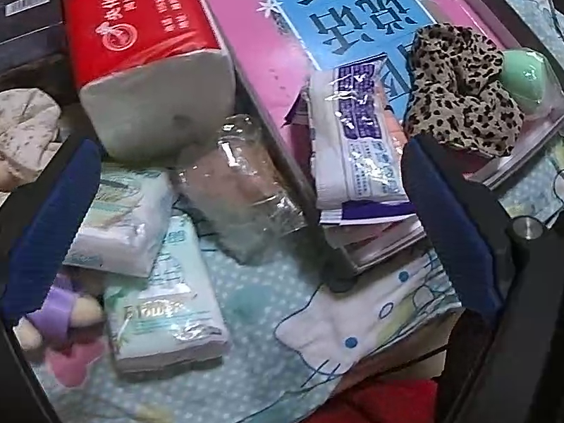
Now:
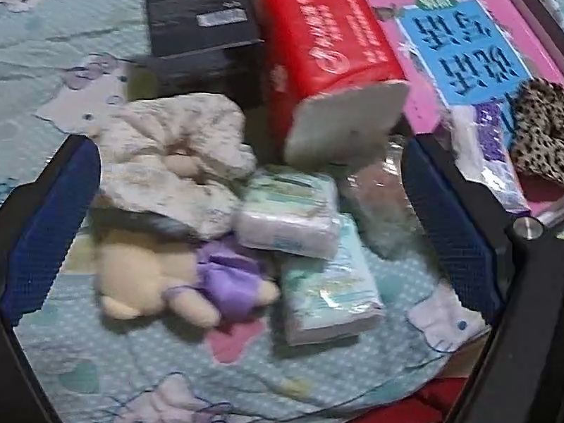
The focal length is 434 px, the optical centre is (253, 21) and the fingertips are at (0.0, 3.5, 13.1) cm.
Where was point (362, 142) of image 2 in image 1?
[194, 127]
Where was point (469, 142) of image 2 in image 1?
[326, 117]
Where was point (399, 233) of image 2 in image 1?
[252, 235]
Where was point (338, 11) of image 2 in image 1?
out of view
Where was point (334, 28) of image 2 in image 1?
out of view
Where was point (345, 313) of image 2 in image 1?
[171, 339]
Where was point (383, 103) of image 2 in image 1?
[196, 79]
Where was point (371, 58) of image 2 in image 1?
[169, 27]
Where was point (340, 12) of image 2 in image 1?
out of view
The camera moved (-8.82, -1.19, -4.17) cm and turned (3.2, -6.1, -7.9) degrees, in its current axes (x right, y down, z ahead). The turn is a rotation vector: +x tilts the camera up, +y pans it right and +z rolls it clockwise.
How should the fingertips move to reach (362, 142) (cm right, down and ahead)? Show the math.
In image 1: (194, 127)
Lens distortion: small
With the camera's turn undone = (194, 127) rotated by (-3.2, 6.1, 7.9) degrees = (224, 146)
Parallax in x = 224 - 362 = -138 px
Pixels from centre = 224 - 253 = -29 px
Depth = (focal length · move right - pixels from centre · move ahead) / parallax = (434 · (-8.82) - (-29) · (-4.17)) / (-138) = (-3827.88 - 120.93) / (-138) = -3948.81 / (-138) = 28.6 cm
Right of the camera ≈ 7.5 cm
Down from the camera ≈ 8.3 cm
From the fingertips = (right, down, depth) - fingertips = (7.5, 8.3, 28.6) - (0.0, 3.5, 13.1) = (7.5, 4.8, 15.5) cm
Would the fingertips close on that exact spot? no
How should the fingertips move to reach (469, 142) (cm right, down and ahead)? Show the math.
In image 1: (326, 117)
Lens distortion: too large to triangulate
Estimated depth ≈ 25.0 cm
Right of the camera ≈ 14.0 cm
Down from the camera ≈ 7.9 cm
From the fingertips = (right, down, depth) - fingertips = (14.0, 7.9, 25.0) - (0.0, 3.5, 13.1) = (14.0, 4.4, 11.9) cm
Would the fingertips close on that exact spot? no
